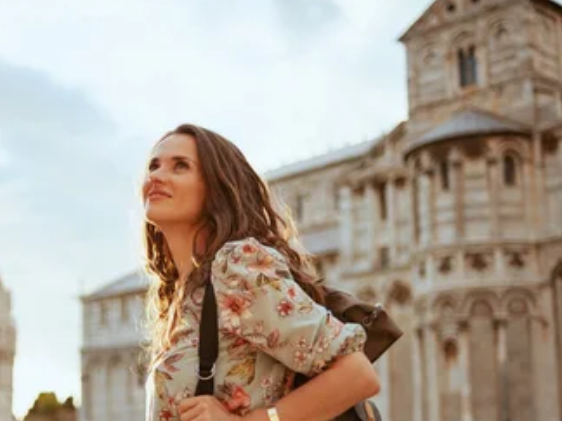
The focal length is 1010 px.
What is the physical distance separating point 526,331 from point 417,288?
5002 millimetres

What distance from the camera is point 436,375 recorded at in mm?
42680

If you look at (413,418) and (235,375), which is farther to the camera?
(413,418)

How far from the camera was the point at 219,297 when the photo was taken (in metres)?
3.59

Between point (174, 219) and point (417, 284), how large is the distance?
41.1 meters

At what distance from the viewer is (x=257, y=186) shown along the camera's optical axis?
160 inches

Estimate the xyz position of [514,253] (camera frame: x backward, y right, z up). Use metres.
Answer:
(-42.46, 9.51, -1.80)

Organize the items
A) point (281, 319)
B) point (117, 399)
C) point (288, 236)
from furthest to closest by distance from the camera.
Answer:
point (117, 399) → point (288, 236) → point (281, 319)

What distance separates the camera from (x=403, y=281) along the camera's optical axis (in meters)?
47.3

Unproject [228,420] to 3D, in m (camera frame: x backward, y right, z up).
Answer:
(-3.47, -0.18, -0.72)

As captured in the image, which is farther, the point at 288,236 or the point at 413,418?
the point at 413,418

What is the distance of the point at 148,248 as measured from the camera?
4490 mm

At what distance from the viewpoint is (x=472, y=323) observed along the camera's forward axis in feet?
139

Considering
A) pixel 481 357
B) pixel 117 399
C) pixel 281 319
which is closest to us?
pixel 281 319

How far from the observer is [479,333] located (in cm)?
4222

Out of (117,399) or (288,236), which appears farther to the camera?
(117,399)

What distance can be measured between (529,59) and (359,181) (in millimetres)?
10359

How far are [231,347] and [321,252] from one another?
165 ft

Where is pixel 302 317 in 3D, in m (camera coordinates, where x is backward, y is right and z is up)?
(-3.51, 0.07, -0.37)

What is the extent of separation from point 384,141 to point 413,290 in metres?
8.52

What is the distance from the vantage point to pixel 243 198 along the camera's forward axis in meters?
3.95

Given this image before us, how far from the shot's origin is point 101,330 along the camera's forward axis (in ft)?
235

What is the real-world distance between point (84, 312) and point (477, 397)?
3907 cm
